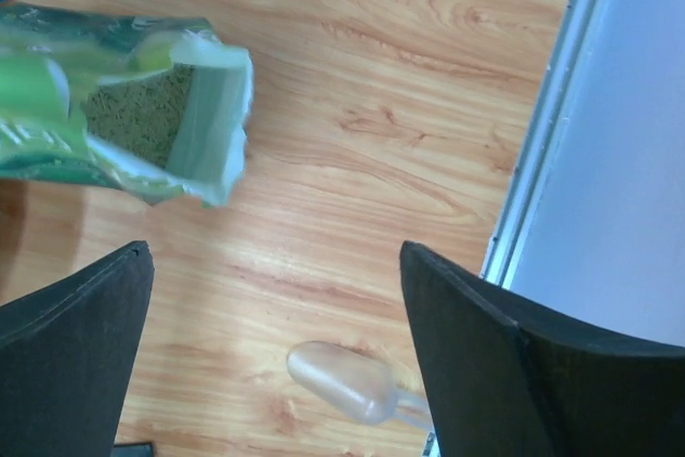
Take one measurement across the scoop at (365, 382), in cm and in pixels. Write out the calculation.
Actual size ≈ 6.3 cm
Edges: (345, 414), (379, 361)
Size in the image = √((379 − 345)² + (414 − 361)²) = 63 px
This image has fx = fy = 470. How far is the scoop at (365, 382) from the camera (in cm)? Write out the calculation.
Depth = focal length × actual size / size in the image = 470 × 6.3 / 63 = 47.0 cm
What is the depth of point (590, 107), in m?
0.480
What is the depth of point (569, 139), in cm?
49.7
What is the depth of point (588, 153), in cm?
46.7
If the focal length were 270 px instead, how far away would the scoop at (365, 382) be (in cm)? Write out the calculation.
Depth = focal length × actual size / size in the image = 270 × 6.3 / 63 = 27.0 cm
